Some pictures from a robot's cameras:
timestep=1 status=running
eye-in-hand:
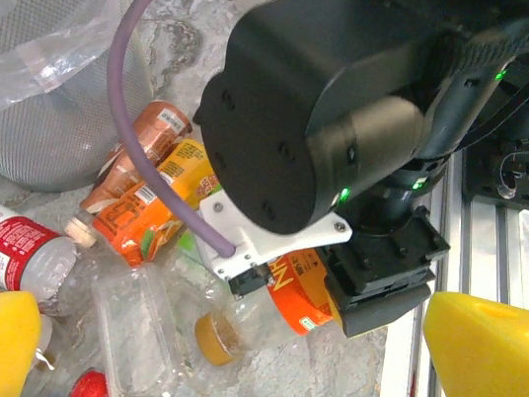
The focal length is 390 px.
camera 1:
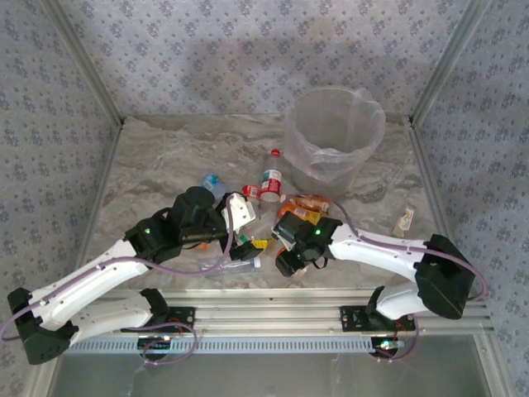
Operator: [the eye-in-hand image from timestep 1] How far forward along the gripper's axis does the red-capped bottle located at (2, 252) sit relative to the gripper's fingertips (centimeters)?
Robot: 19.4 cm
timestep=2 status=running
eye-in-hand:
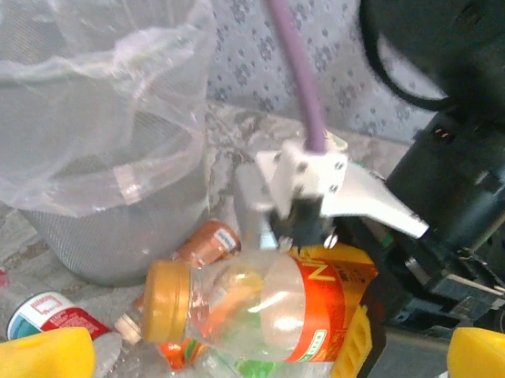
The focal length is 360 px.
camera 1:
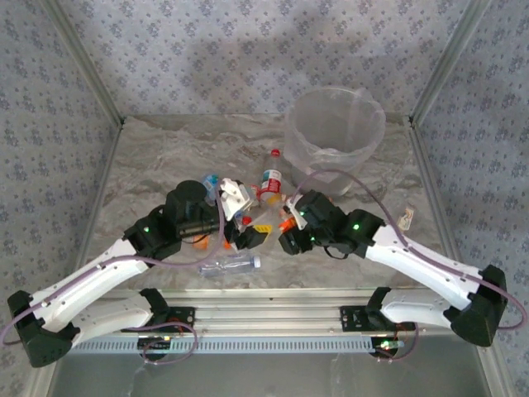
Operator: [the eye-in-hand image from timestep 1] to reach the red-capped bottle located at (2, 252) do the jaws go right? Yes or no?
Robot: no
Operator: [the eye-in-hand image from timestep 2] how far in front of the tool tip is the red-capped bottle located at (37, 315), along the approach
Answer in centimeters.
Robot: 19.7 cm
